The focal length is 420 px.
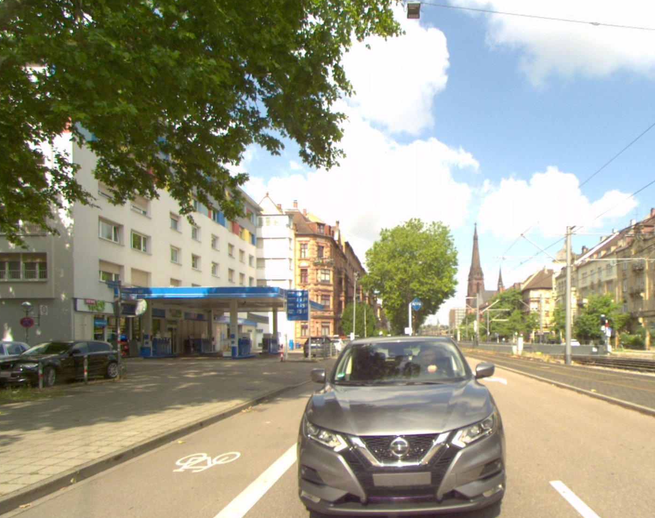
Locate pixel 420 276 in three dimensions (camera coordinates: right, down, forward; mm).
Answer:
(14058, 2472, 61336)

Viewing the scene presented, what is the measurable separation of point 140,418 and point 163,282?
97.1 feet

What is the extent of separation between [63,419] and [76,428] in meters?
1.07

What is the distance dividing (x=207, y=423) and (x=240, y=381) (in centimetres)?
808

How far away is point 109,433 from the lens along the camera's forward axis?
776cm

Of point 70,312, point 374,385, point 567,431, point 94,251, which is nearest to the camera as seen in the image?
point 374,385

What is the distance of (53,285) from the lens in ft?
93.0

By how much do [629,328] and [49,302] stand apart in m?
70.9

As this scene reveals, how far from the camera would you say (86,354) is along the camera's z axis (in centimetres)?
1544

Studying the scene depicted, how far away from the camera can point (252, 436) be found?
7564 mm

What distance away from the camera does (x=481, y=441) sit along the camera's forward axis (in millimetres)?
2973

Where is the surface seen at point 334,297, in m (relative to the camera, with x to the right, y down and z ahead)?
(1.39, 5.43, 59.18)

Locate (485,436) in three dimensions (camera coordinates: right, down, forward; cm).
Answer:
(125, 138, 300)

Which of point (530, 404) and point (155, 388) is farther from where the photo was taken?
point (155, 388)

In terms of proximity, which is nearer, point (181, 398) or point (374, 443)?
point (374, 443)

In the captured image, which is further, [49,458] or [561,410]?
[561,410]

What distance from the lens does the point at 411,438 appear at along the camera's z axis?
2.97 meters

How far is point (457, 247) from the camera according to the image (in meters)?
68.0

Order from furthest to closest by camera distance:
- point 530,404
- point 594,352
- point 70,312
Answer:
point 594,352
point 70,312
point 530,404

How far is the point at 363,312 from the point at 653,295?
42.0 meters

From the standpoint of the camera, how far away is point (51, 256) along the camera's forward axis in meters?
28.6

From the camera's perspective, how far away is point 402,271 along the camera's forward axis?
63.5 m

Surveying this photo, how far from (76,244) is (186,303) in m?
9.54
